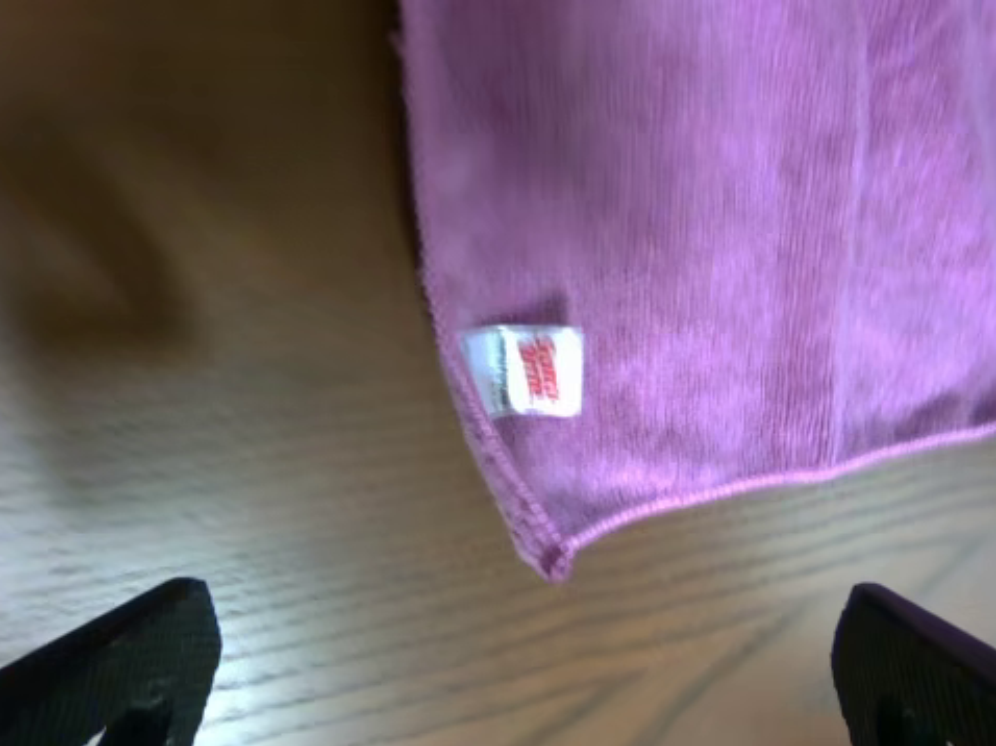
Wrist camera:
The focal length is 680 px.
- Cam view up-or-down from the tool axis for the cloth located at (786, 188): up
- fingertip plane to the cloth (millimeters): 125
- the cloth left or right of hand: right
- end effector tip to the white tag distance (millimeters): 79
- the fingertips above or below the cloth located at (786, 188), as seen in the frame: below
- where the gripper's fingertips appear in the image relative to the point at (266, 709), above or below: above
